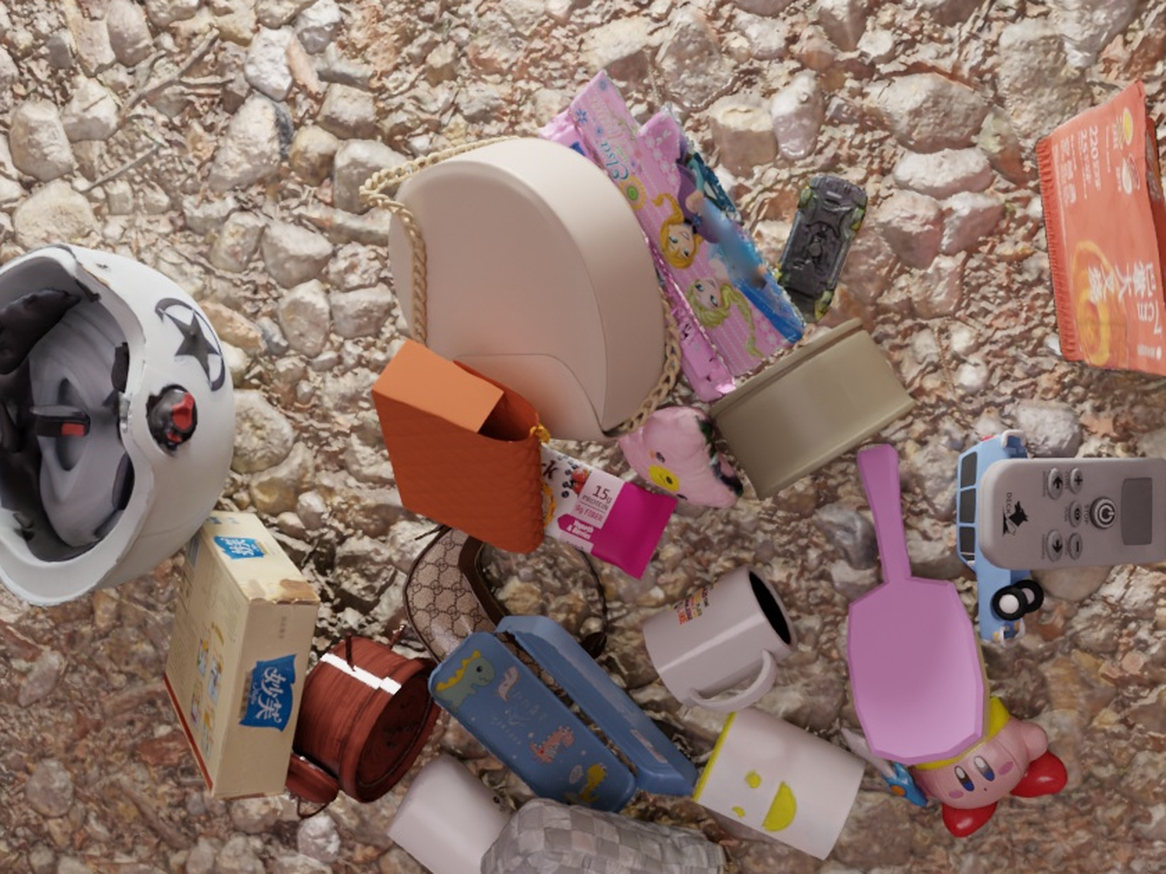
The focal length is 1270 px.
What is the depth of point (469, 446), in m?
0.856
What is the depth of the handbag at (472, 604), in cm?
99.2
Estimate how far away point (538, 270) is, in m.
0.835
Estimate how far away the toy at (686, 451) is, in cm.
93.7
